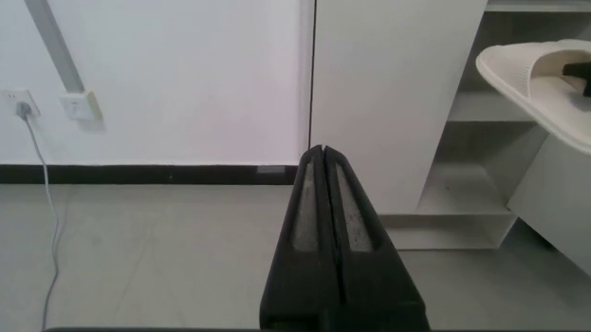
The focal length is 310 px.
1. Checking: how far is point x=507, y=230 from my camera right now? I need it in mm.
604 mm.
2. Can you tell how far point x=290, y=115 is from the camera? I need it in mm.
663 mm.
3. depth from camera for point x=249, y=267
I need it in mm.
595 mm.
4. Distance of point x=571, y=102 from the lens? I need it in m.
0.263 m.
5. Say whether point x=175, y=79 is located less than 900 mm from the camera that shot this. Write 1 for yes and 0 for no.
1
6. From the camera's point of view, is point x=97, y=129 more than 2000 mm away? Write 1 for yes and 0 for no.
0
